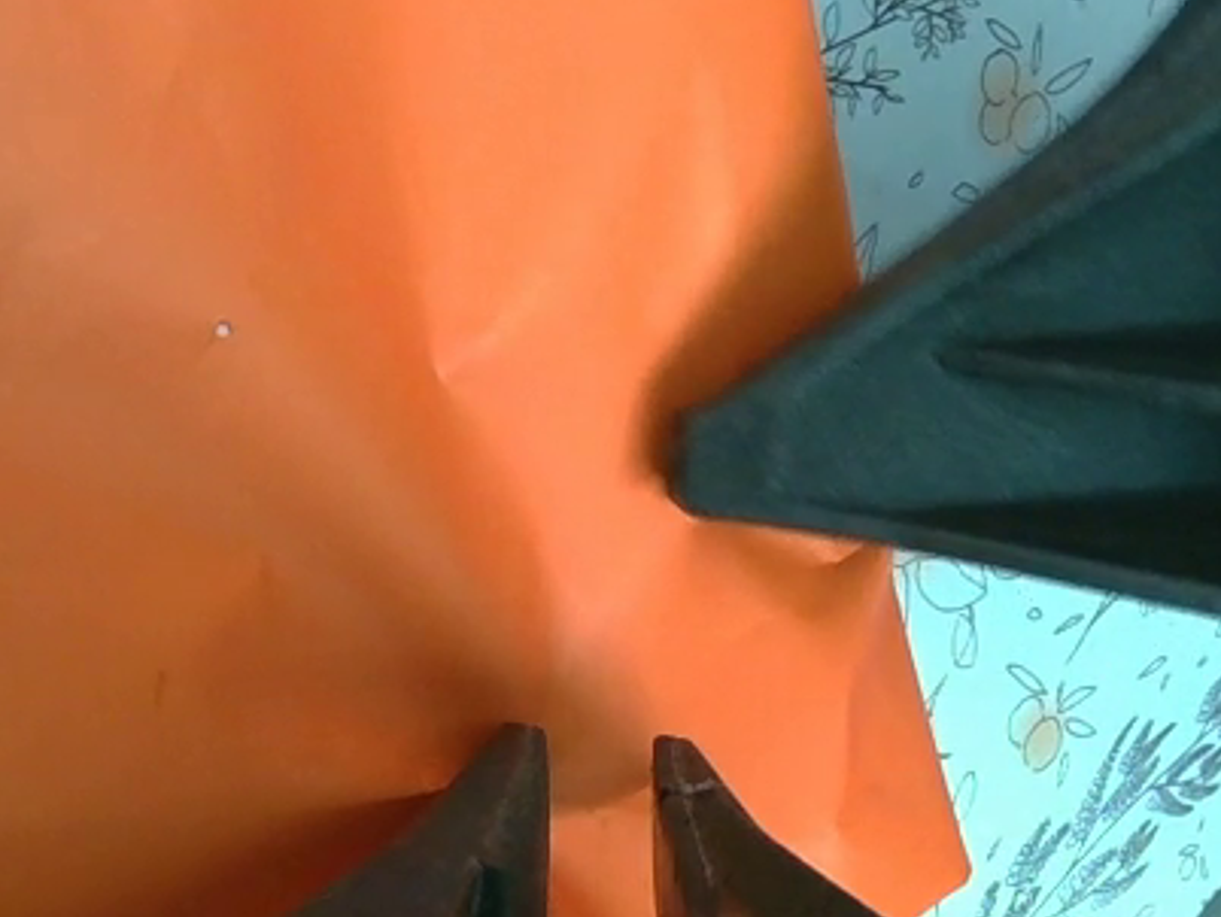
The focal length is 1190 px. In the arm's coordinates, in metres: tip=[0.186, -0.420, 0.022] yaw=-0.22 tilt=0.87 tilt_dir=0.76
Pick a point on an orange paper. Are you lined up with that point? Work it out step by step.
Orange paper: at (180, 289)
Going straight down, the gripper lands at: (570, 741)
Gap right in the image ≈ -0.047 m
Gap up in the image ≈ 0.054 m
Image right, in the arm's axes = (cos(yaw), sin(yaw)) = (cos(-0.22), sin(-0.22)) = (0.976, -0.218)
Image up, in the arm's axes = (-sin(yaw), cos(yaw)) = (0.218, 0.976)
Move = gap right × image right + gap up × image up = -0.047 × (0.976, -0.218) + 0.054 × (0.218, 0.976) = (-0.034, 0.063) m
New position = tip + move = (0.186, -0.420) + (-0.034, 0.063) = (0.152, -0.357) m
Distance to move = √((-0.034)² + 0.063²) = 0.072 m
Lined up (within 0.02 m)? 0.072 ≥ 0.02, so no
